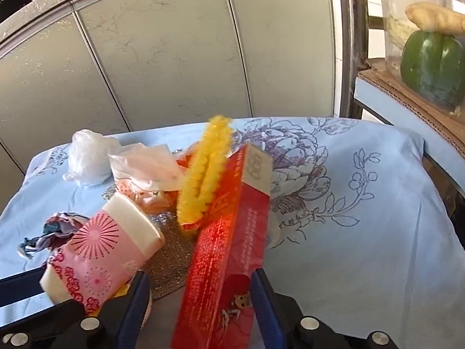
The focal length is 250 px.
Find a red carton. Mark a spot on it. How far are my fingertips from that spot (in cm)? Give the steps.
Where the fingertips would meet: at (201, 280), depth ≈ 12.9 cm
Red carton: at (215, 316), depth ≈ 11.4 cm
Ahead = object depth − fingertip depth = 11.4 − 12.9 = -1.5 cm
Right of the fingertips ≈ 0.7 cm
Down from the fingertips ≈ 1.4 cm
Straight-line distance = √(ahead² + right² + down²) = √((-1.5)² + 0.7² + 1.4²) = 2.2 cm
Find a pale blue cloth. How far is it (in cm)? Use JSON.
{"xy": [369, 254], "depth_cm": 14.7}
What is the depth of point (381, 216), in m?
0.16
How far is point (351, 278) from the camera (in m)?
0.14
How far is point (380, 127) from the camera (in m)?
0.20
